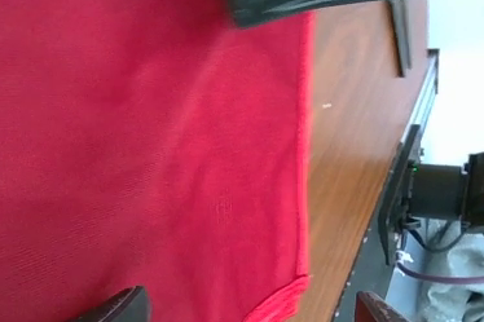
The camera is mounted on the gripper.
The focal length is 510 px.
TCP lateral offset to the cloth seen at <75, 136> - 5cm left
